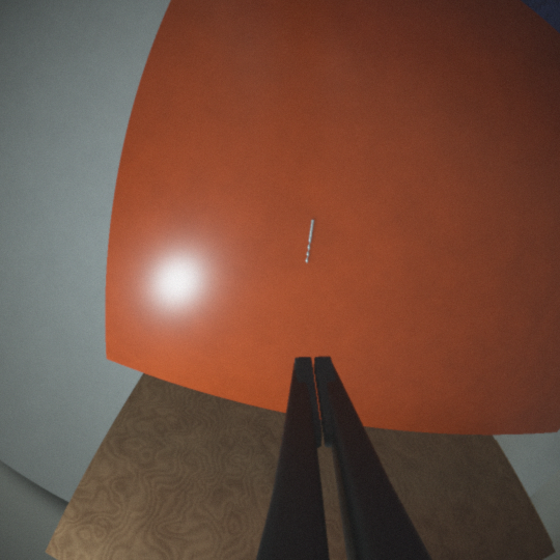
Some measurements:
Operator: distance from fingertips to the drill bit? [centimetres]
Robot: My estimate: 27.1 centimetres.
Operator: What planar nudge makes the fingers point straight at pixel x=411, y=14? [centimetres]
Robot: Jog 15.4 centimetres right and 31.9 centimetres up.
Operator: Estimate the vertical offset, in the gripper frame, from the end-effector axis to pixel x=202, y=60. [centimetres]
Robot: You need 23.5 centimetres up.
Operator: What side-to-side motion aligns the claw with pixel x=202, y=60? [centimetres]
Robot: Around 11.3 centimetres left.
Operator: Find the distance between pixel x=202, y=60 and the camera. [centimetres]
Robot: I'd estimate 29.5 centimetres.
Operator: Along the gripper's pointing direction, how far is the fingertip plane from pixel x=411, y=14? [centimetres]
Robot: Still 25.6 centimetres.
